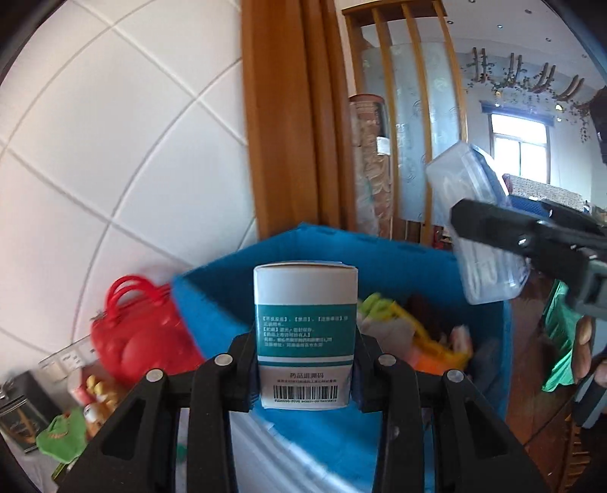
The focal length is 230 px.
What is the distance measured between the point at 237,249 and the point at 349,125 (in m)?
0.659

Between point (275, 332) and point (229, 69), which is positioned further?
point (229, 69)

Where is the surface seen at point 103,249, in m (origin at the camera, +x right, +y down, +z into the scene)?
(-0.493, -0.018, 0.422)

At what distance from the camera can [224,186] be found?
666 mm

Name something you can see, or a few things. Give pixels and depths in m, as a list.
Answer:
- red toy handbag (140, 333): 0.399 m
- white-and-teal medicine box (306, 333): 0.084 m
- blue felt storage bin (379, 266): 0.520 m

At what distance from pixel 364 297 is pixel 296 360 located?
20.28 inches

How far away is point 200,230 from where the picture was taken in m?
0.638

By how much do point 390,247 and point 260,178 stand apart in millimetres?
404

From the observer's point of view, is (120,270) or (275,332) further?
(120,270)

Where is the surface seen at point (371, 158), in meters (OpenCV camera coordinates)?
(0.339, -0.482, 1.032)

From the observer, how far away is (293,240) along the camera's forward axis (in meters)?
0.666

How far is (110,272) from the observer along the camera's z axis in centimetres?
44.5

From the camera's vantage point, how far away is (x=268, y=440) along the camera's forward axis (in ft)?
1.187

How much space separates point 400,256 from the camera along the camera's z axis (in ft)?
1.572

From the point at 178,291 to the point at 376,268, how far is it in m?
0.433

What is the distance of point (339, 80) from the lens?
72.1cm

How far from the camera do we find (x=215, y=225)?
0.674m

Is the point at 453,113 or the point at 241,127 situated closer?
the point at 241,127
